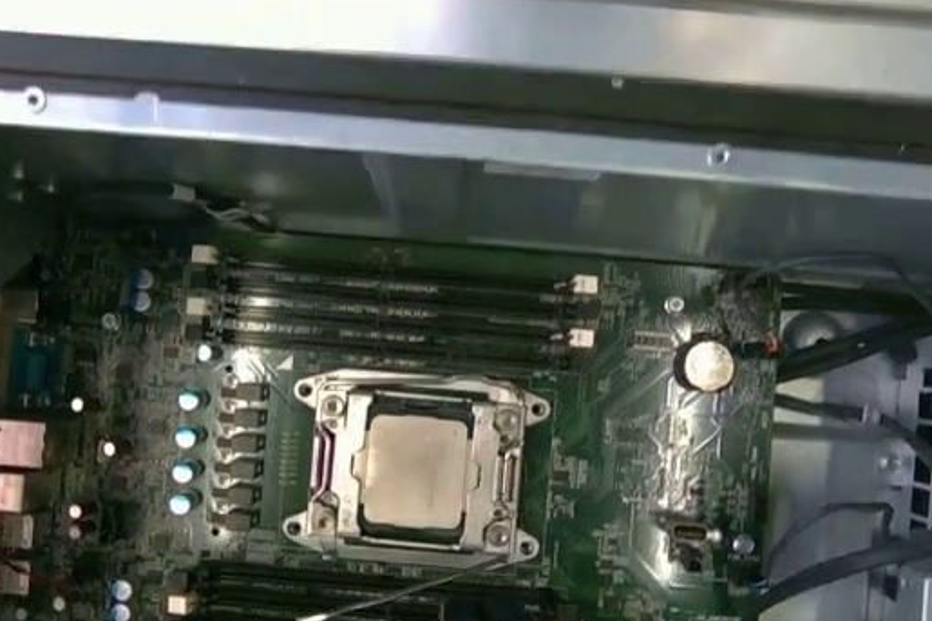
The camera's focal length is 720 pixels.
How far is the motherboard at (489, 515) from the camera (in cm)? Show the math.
Actual span ≈ 29.3 cm
Edges: (30, 498), (762, 526)
Apparent span = √((762 - 30)² + (526 - 498)²) = 733 px
Depth = focal length × actual span / apparent span = 720 × 29.3 / 733 = 28.8 cm
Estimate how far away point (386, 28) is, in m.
0.322
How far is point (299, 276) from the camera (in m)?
0.295
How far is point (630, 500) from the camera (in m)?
0.293
